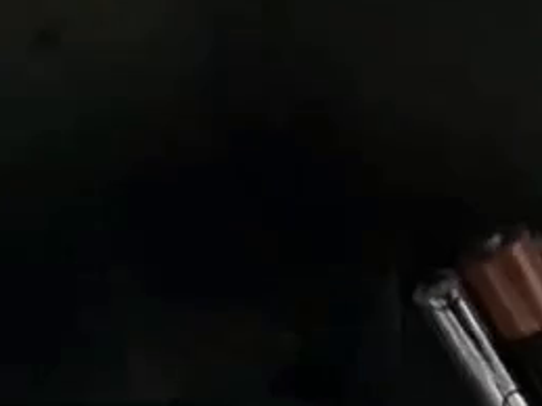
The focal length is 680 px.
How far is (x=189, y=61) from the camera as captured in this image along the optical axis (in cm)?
12.1

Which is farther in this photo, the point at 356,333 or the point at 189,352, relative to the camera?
the point at 189,352

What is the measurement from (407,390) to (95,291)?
59 millimetres

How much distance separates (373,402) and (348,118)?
0.057m

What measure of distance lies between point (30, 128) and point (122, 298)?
0.032m

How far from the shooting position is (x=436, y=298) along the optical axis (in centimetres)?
11.9

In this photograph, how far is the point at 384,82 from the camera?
0.401 feet

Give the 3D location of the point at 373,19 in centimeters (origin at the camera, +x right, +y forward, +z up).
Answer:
(1.9, 12.1, 3.3)

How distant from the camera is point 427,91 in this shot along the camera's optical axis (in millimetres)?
122

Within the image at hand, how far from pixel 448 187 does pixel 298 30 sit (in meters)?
0.040

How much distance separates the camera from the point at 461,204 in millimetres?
125

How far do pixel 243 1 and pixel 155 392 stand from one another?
7.0 centimetres

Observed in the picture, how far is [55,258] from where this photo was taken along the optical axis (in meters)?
0.125

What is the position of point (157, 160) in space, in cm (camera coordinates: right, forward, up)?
(-1.9, 12.3, 0.8)

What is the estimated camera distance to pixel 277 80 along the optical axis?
12.2 cm

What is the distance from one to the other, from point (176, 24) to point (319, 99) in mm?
28

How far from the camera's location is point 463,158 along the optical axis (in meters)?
0.124

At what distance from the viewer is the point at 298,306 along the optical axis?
0.127 meters

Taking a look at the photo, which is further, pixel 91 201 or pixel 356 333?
pixel 91 201

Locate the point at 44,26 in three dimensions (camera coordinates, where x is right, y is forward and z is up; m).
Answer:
(-0.037, 0.120, 0.030)
